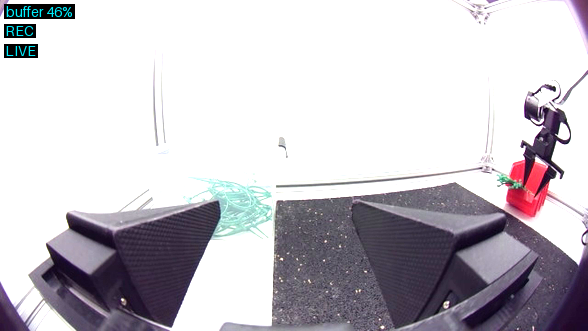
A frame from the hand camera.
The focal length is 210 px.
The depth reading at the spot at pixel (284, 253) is 0.313 metres.
